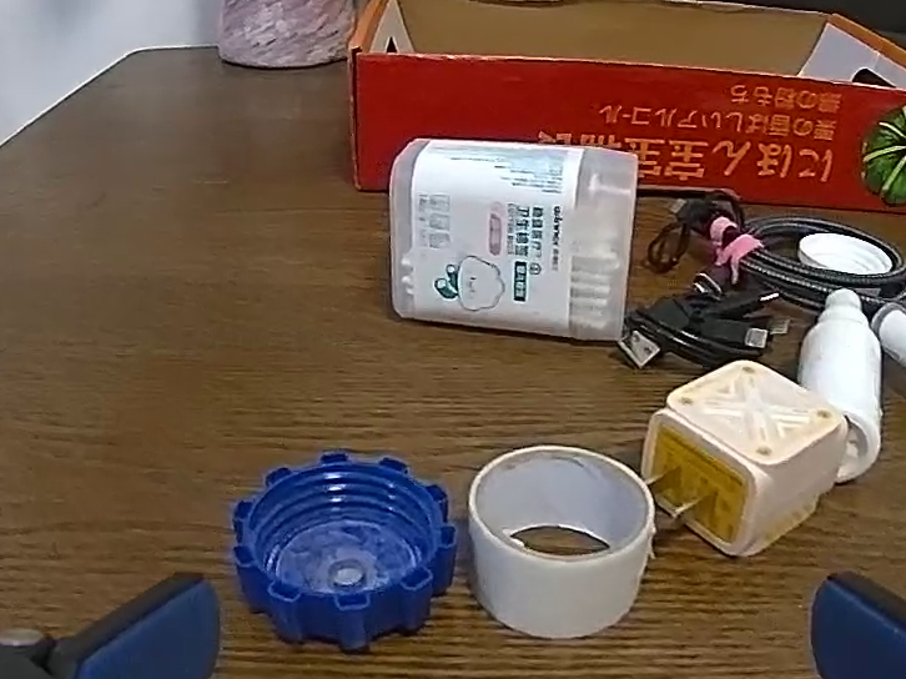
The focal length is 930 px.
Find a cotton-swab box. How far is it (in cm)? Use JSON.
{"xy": [508, 236], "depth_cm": 31.3}
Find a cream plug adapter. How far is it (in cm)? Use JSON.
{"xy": [740, 457], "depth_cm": 23.0}
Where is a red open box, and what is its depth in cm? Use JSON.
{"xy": [659, 126], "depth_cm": 44.3}
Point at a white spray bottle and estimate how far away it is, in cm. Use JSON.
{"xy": [850, 370], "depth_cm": 27.8}
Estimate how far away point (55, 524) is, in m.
0.235
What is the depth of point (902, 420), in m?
0.305
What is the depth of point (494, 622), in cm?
22.0
